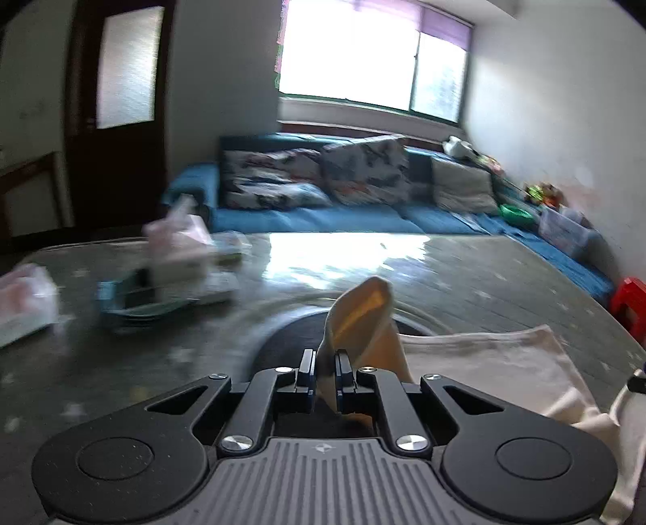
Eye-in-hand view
From the viewpoint of this photo, the cream garment near x=484, y=364 is 0.3 m away.
From where the picture was taken, the surface at x=231, y=35 is about 1.4 m away.
Between the quilted grey-green table near x=484, y=275 and the surface at x=89, y=217, the one that lies farther from the camera is the surface at x=89, y=217.
The estimated distance from the surface at x=408, y=302 to the surface at x=153, y=212 is 2.2 m.
